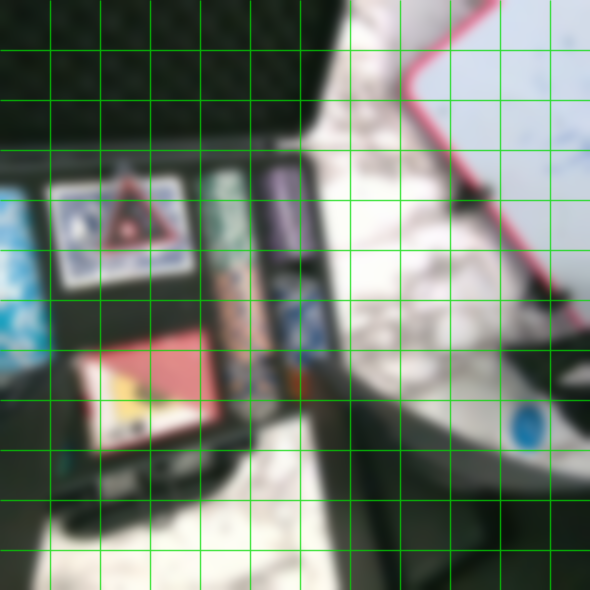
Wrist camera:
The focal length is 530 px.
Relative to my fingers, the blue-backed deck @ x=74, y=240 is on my left.
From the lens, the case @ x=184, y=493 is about 40.5 cm away.
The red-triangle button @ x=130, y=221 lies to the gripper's left.
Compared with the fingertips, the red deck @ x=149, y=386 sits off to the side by 3.7 cm left.
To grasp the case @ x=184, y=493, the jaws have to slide left.
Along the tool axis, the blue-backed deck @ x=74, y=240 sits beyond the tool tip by 16.6 cm.
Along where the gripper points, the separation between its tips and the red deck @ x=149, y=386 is 10.4 cm.
